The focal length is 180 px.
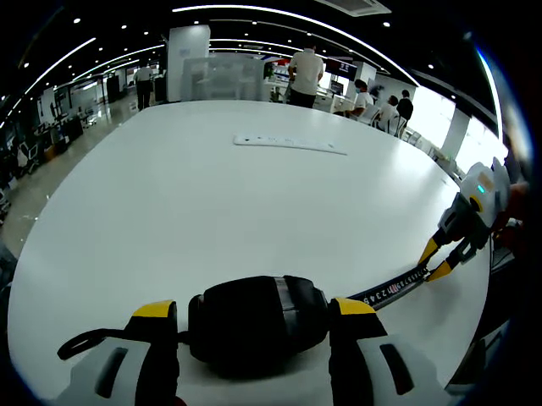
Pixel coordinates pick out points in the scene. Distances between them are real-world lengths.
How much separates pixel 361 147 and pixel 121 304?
0.683 m

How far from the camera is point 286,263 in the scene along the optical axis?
0.181 metres

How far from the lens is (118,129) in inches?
16.45

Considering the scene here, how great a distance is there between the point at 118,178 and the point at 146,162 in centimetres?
6.4

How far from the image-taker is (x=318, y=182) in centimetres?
29.9

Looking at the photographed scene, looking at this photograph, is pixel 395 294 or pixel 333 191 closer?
pixel 395 294

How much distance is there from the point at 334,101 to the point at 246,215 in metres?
3.705

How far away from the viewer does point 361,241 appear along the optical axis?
0.215m

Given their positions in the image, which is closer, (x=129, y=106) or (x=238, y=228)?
(x=238, y=228)

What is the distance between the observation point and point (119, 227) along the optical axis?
0.585 feet

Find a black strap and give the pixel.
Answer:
[81, 345]

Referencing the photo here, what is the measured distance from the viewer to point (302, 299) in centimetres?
7.9

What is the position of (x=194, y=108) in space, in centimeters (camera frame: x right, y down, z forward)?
(-26.4, -41.7, 58.5)

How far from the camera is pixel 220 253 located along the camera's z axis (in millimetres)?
180

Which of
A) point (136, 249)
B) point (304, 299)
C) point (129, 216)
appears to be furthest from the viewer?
point (129, 216)

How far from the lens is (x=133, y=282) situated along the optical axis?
0.137 m

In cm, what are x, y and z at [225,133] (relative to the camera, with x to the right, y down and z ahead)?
(-8.8, -20.0, 40.5)
